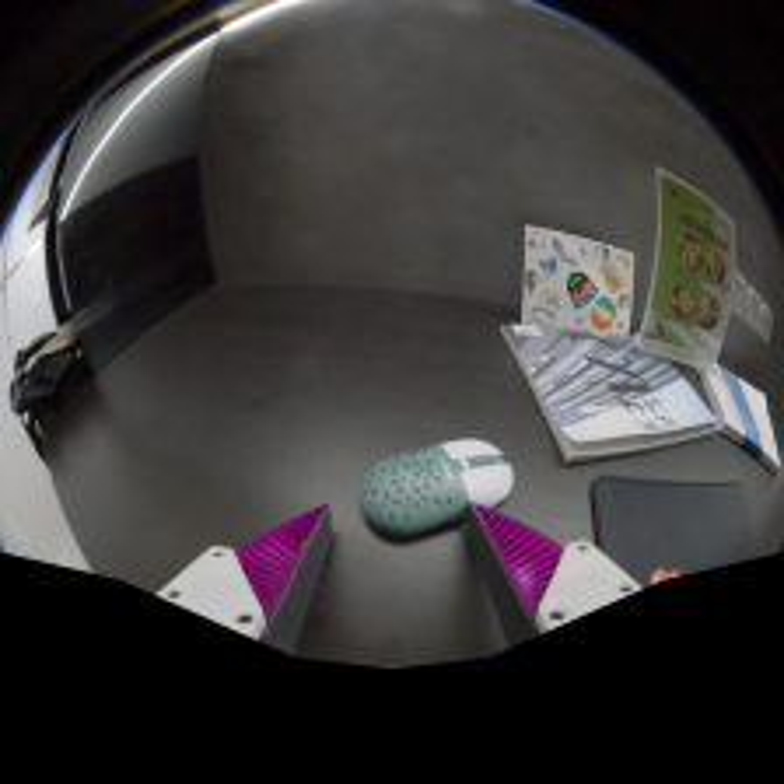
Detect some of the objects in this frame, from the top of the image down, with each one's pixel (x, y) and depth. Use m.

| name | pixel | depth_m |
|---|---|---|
| white magazine | [568, 281] | 0.380 |
| white magazine | [600, 397] | 0.273 |
| green and white computer mouse | [432, 488] | 0.188 |

